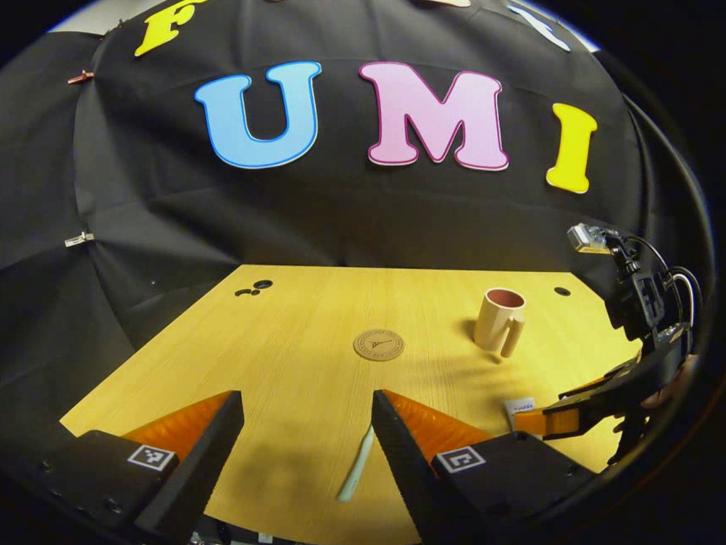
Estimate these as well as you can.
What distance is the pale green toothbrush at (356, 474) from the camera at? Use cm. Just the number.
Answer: 21.3
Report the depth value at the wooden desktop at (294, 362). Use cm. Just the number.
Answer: 39.9
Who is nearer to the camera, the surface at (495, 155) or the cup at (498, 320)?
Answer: cup at (498, 320)
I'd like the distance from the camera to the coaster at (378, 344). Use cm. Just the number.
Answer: 45.6
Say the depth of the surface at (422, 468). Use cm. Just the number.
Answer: 7.1
